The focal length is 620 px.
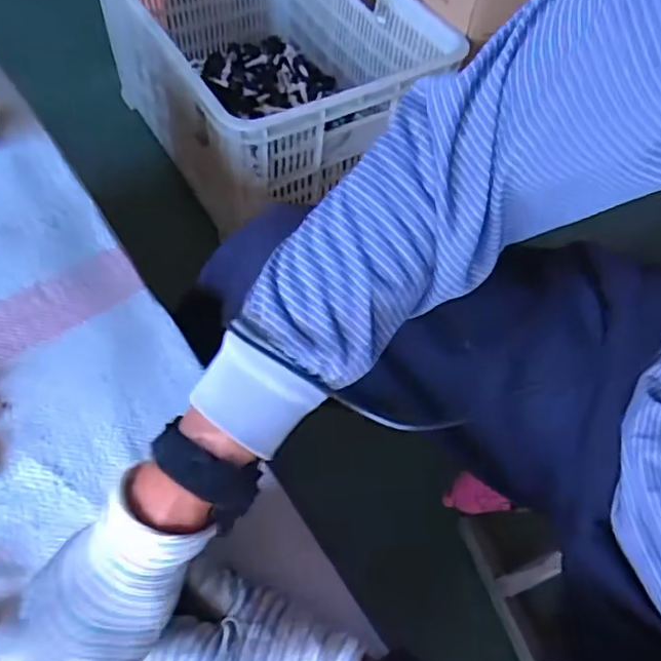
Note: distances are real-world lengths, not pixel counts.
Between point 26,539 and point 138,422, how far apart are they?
0.11 meters

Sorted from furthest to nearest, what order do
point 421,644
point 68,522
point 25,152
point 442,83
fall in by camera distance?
point 421,644
point 25,152
point 68,522
point 442,83

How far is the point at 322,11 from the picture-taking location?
143.7cm

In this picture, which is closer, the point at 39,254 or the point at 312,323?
the point at 312,323

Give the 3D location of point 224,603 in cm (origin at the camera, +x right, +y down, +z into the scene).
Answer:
(-6.3, 15.9, 36.3)

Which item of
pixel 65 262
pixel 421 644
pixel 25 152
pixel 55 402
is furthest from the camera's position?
pixel 421 644

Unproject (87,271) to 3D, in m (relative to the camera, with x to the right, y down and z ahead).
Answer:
(-0.219, -0.054, 0.550)

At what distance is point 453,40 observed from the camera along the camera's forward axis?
1.04 meters

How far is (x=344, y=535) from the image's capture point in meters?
0.88

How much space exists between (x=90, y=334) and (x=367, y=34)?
990 mm

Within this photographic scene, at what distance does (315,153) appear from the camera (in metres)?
0.98

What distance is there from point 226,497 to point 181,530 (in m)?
0.03

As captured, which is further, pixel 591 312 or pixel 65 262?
pixel 65 262

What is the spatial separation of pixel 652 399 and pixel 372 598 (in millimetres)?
594

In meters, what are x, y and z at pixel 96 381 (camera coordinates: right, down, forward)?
(-0.189, 0.040, 0.496)

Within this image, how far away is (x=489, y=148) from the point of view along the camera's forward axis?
0.963 ft

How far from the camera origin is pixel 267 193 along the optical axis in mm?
1027

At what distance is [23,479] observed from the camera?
44.5 centimetres

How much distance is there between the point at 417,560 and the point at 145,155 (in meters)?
0.98

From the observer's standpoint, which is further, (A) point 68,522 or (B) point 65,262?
(B) point 65,262

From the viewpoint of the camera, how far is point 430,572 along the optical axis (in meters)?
0.91

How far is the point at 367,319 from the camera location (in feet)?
1.04

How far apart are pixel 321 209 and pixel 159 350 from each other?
25.5 cm
